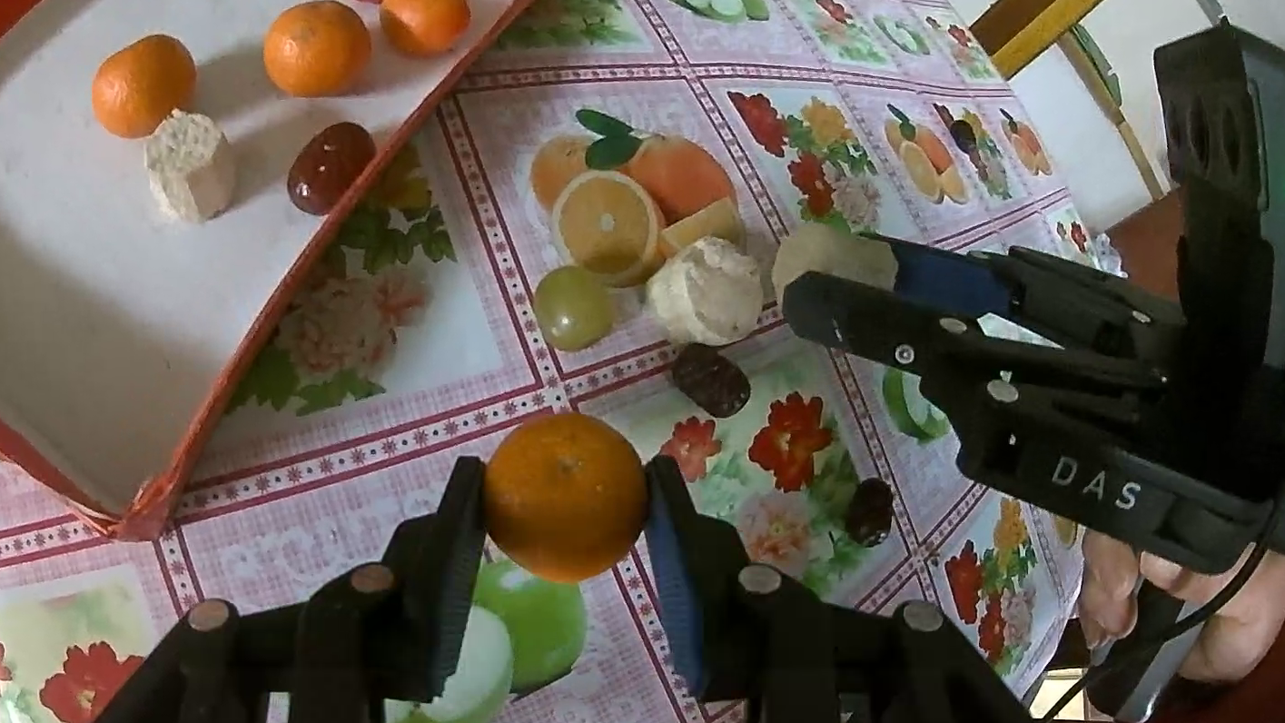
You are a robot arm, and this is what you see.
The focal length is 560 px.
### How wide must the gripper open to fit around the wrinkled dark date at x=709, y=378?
18 mm.

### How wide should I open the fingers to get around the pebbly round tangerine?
33 mm.

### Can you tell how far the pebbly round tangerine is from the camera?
102 mm.

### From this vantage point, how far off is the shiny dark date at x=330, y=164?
142 mm.

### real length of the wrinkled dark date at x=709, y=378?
27 mm.

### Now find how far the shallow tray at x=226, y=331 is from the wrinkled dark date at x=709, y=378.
144 mm.

